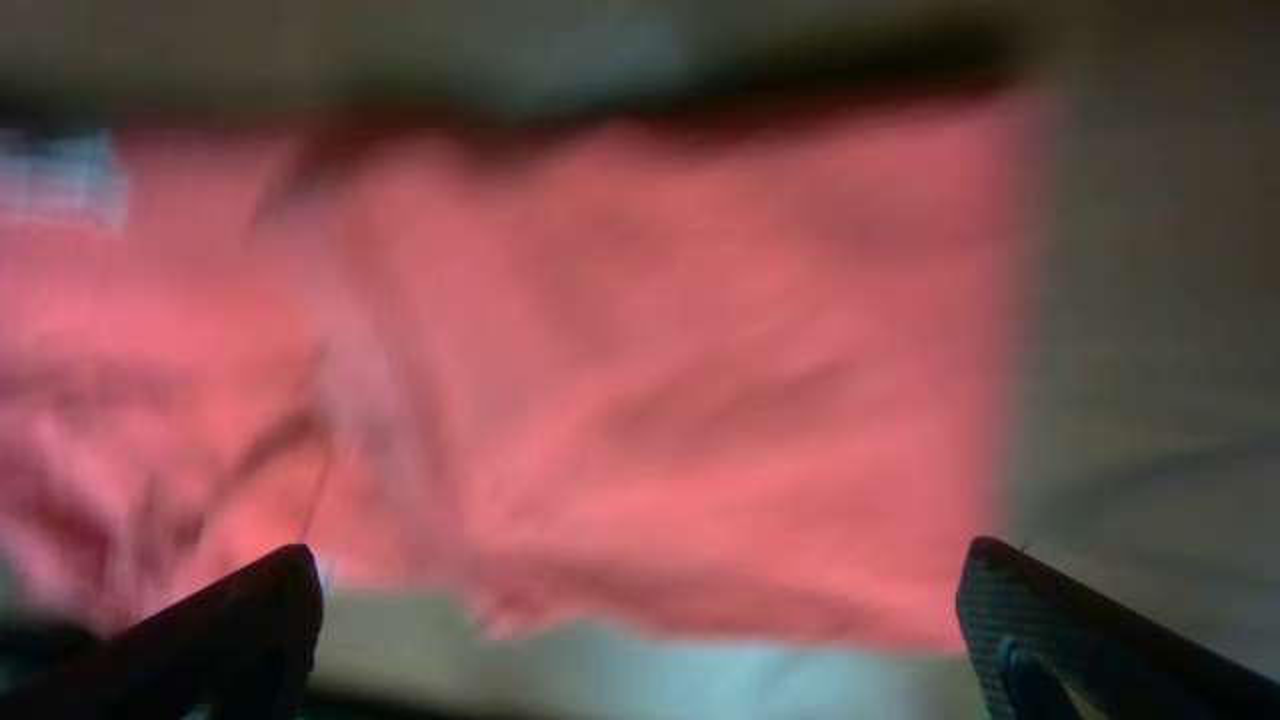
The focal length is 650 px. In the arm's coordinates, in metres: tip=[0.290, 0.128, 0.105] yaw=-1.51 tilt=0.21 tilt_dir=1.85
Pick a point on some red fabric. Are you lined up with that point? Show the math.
Red fabric: pixel (647, 327)
Where the gripper would land: (715, 296)
Gap right in the image ≈ -0.021 m
Gap up in the image ≈ -0.013 m
Image right, in the arm's axes = (cos(yaw), sin(yaw)) = (cos(-1.51), sin(-1.51)) = (0.061, -0.998)
Image up, in the arm's axes = (-sin(yaw), cos(yaw)) = (0.998, 0.061)
Move = gap right × image right + gap up × image up = -0.021 × (0.061, -0.998) + (-0.013) × (0.998, 0.061) = (-0.014, 0.020) m
New position = tip + move = (0.290, 0.128) + (-0.014, 0.020) = (0.276, 0.148) m
Length of the move = √((-0.014)² + 0.020²) = 0.024 m
Lined up (within 0.02 m)? 0.024 ≥ 0.02, so no
